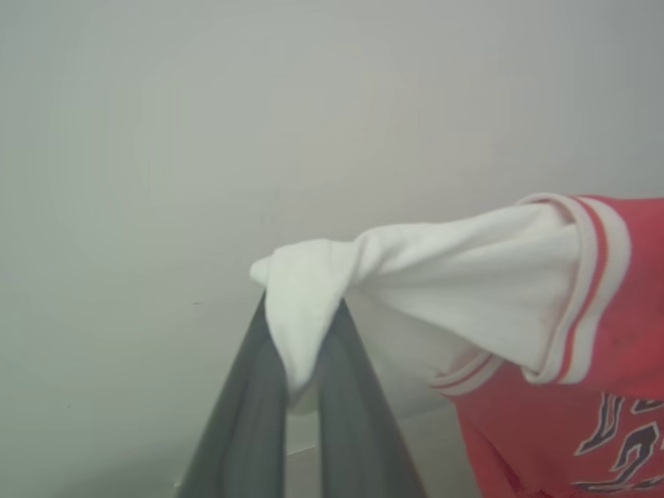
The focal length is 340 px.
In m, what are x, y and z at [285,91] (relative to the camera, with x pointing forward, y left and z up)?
(0.339, 0.048, 0.162)

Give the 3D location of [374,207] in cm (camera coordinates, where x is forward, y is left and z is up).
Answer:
(40.5, -5.0, 5.0)

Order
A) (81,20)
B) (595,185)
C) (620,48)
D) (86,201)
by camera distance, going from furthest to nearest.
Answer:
(595,185) → (620,48) → (86,201) → (81,20)

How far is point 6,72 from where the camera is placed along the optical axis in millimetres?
282

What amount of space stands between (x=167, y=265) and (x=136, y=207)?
2.94 inches

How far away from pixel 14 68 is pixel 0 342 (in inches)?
12.94

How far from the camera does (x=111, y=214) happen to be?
35.1 centimetres

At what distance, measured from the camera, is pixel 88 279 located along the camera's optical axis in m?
0.376

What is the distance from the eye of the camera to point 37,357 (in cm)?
40.5

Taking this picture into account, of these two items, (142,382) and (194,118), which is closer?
(194,118)

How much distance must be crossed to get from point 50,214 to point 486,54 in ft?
1.646

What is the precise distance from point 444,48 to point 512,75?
0.088 metres

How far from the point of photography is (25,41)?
10.90 inches

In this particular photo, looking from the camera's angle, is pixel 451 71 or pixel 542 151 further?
pixel 542 151

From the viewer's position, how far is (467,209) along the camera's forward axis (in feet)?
1.410

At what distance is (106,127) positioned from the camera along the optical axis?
1.042ft

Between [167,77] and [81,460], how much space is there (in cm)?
56.0

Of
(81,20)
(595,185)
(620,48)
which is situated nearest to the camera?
(81,20)

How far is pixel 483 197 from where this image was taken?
427mm

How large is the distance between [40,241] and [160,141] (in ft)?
0.588

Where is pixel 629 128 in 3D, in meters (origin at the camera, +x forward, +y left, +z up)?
(0.428, -0.378, 0.153)

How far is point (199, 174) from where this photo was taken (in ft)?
1.158

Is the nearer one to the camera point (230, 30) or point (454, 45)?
point (230, 30)
